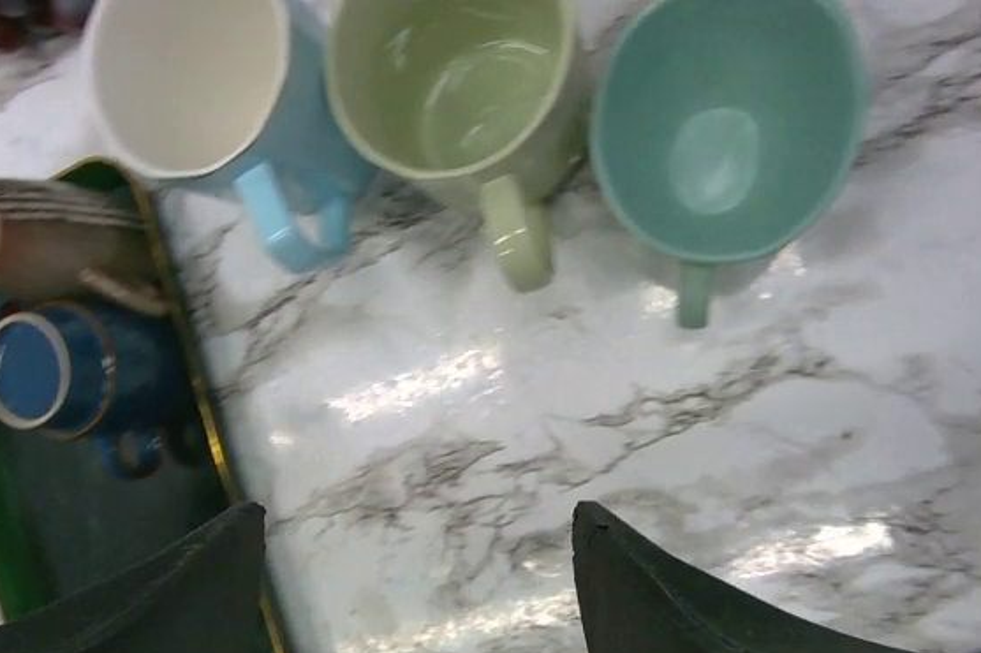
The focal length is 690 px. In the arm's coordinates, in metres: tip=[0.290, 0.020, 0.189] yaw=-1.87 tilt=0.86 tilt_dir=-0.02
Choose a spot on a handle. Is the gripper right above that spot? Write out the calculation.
Handle: at (516, 224)
Going straight down, the gripper lands at: (551, 446)
Offset right in the picture ≈ 0.002 m
Offset up in the picture ≈ 0.083 m
Picture right, in the arm's axes = (cos(yaw), sin(yaw)) = (cos(-1.87), sin(-1.87)) = (-0.295, -0.956)
Picture up, in the arm's axes = (-sin(yaw), cos(yaw)) = (0.956, -0.295)
Move = offset right * picture right + offset up * picture up = 0.002 * (-0.295, -0.956) + 0.083 * (0.956, -0.295) = (0.079, -0.026) m
Target = tip + move = (0.290, 0.020) + (0.079, -0.026) = (0.369, -0.006) m
Distance to move = sqrt(0.079^2 + (-0.026)^2) = 0.083 m
Lined up (within 0.02 m)? 0.083 >= 0.02, so no
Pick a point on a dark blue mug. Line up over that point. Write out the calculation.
Dark blue mug: at (71, 370)
Going straight down, the gripper lands at: (551, 446)
Offset right in the picture ≈ -0.194 m
Offset up in the picture ≈ 0.036 m
Picture right, in the arm's axes = (cos(yaw), sin(yaw)) = (cos(-1.87), sin(-1.87)) = (-0.295, -0.956)
Picture up, in the arm's axes = (-sin(yaw), cos(yaw)) = (0.956, -0.295)
Move = offset right * picture right + offset up * picture up = -0.194 * (-0.295, -0.956) + 0.036 * (0.956, -0.295) = (0.092, 0.175) m
Target = tip + move = (0.290, 0.020) + (0.092, 0.175) = (0.382, 0.195) m
Distance to move = sqrt(0.092^2 + 0.175^2) = 0.198 m
Lined up to begin with (within 0.02 m)? 0.198 >= 0.02, so no
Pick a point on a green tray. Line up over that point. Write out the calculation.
Green tray: at (59, 523)
Going straight down, the gripper lands at: (551, 446)
Offset right in the picture ≈ -0.295 m
Offset up in the picture ≈ -0.052 m
Picture right, in the arm's axes = (cos(yaw), sin(yaw)) = (cos(-1.87), sin(-1.87)) = (-0.295, -0.956)
Picture up, in the arm's axes = (-sin(yaw), cos(yaw)) = (0.956, -0.295)
Move = offset right * picture right + offset up * picture up = -0.295 * (-0.295, -0.956) + (-0.052) * (0.956, -0.295) = (0.037, 0.297) m
Target = tip + move = (0.290, 0.020) + (0.037, 0.297) = (0.327, 0.317) m
Distance to move = sqrt(0.037^2 + 0.297^2) = 0.299 m
Lined up to begin with (within 0.02 m)? 0.299 >= 0.02, so no
